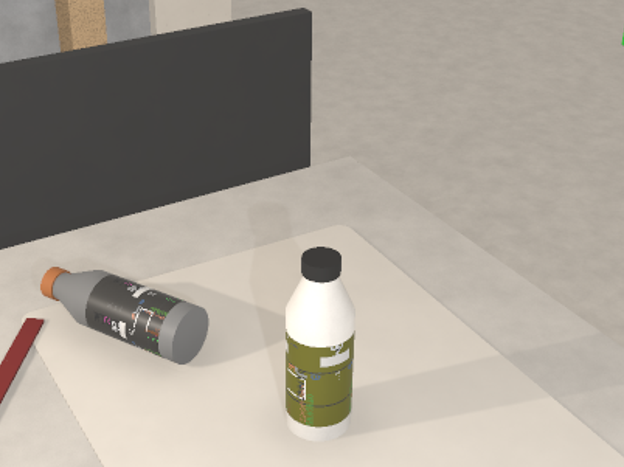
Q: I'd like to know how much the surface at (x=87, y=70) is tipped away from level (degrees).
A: 90 degrees
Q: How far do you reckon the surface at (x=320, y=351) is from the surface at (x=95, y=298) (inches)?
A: 9.6 inches
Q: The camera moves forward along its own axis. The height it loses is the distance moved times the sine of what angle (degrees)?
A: 31 degrees
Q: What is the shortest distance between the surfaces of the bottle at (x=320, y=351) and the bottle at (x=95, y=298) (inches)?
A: 4.3 inches
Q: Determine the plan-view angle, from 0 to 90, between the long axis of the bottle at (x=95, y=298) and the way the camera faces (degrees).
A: 60 degrees
